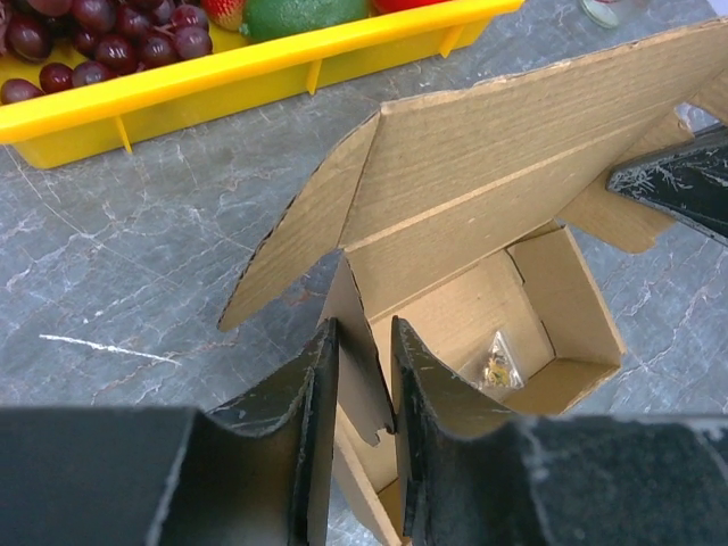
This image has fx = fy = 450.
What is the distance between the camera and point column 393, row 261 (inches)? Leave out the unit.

6.4

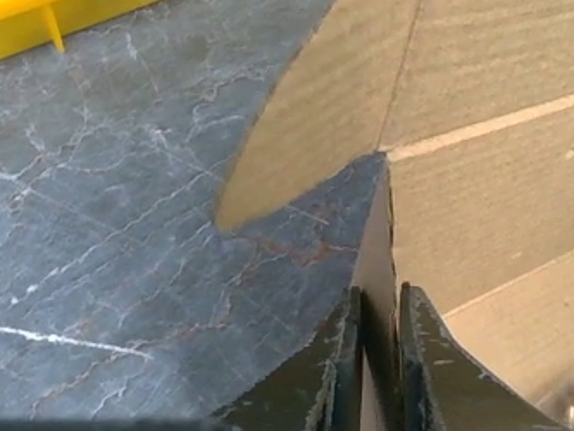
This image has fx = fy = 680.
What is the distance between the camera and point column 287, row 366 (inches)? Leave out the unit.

4.0

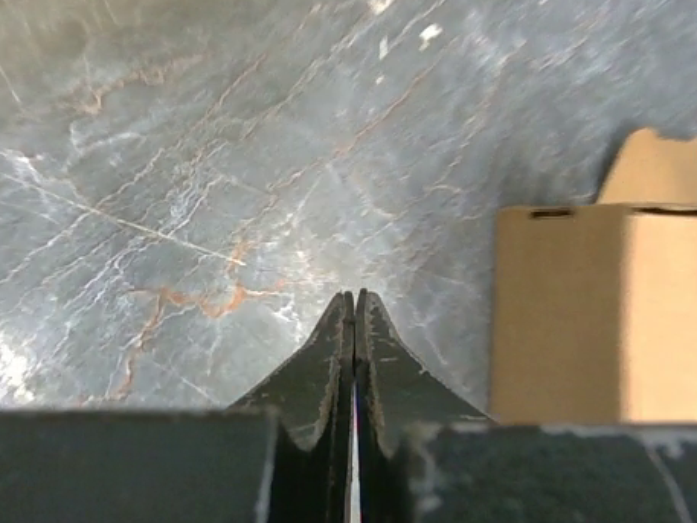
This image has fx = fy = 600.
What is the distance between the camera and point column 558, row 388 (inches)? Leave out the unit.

8.4

